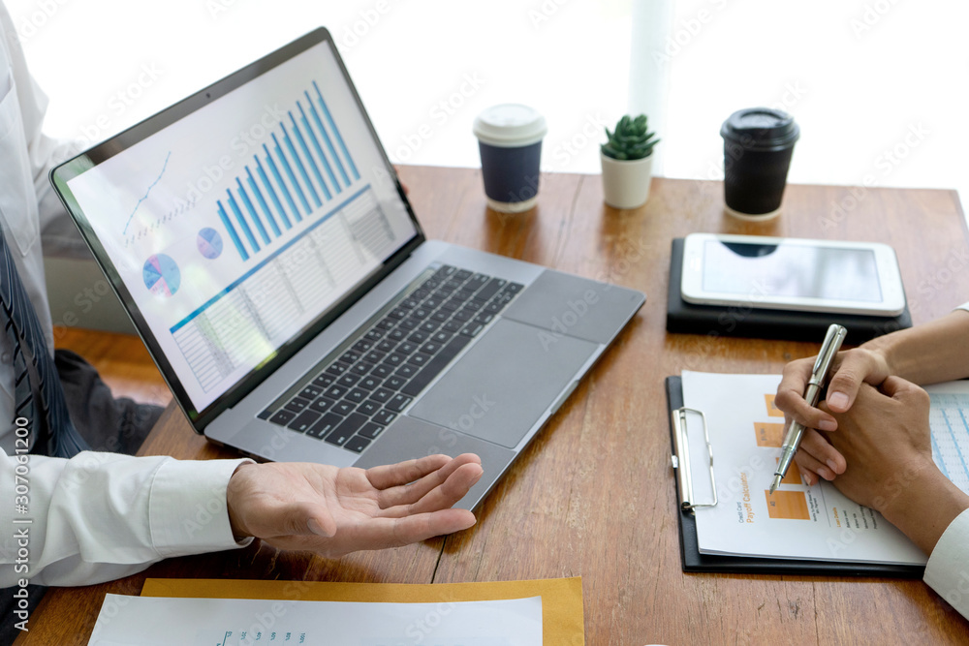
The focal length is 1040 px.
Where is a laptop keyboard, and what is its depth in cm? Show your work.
Position in the image: (392, 358)
Edges: (299, 432), (501, 279)
Apparent size = sqrt((501 - 299)^2 + (432 - 279)^2) = 253 px
Physical size ≈ 21.3 cm
Depth = focal length * physical size / apparent size = 1040 * 21.3 / 253 = 87.6 cm
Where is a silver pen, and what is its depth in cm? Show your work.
Position in the image: (809, 397)
Edges: (770, 492), (840, 325)
Apparent size = sqrt((840 - 770)^2 + (492 - 325)^2) = 181 px
Physical size ≈ 13.5 cm
Depth = focal length * physical size / apparent size = 1040 * 13.5 / 181 = 77.6 cm
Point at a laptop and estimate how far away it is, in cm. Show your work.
Position in the image: (322, 280)
Edges: (89, 149), (549, 415)
Apparent size = sqrt((549 - 89)^2 + (415 - 149)^2) = 531 px
Physical size ≈ 44.3 cm
Depth = focal length * physical size / apparent size = 1040 * 44.3 / 531 = 86.8 cm
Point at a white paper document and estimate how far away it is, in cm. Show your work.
Position in the image: (793, 501)
Edges: (690, 445), (926, 559)
Apparent size = sqrt((926 - 690)^2 + (559 - 445)^2) = 262 px
Physical size ≈ 18.7 cm
Depth = focal length * physical size / apparent size = 1040 * 18.7 / 262 = 74.2 cm
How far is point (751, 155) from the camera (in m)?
1.016
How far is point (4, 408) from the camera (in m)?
0.842
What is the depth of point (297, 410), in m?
0.828
